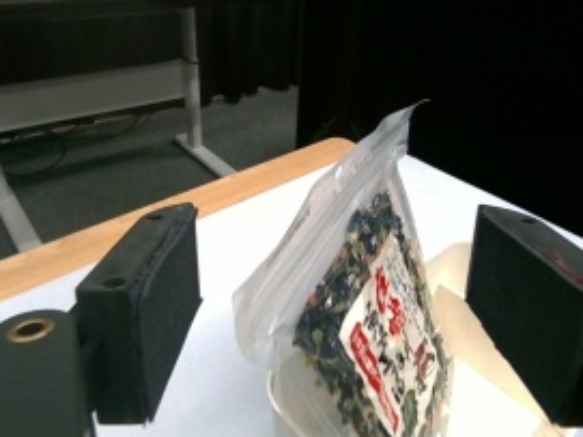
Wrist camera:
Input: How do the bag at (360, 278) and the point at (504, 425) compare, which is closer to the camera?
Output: bag at (360, 278)
